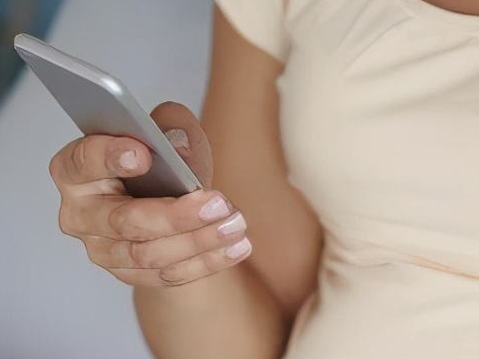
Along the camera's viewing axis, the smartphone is 86.4 centimeters out.
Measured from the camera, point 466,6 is 99.3 centimeters away.
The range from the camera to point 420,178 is 98.6 centimeters.
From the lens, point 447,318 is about 99.4 centimeters away.
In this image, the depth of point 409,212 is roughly 99.9 centimeters.
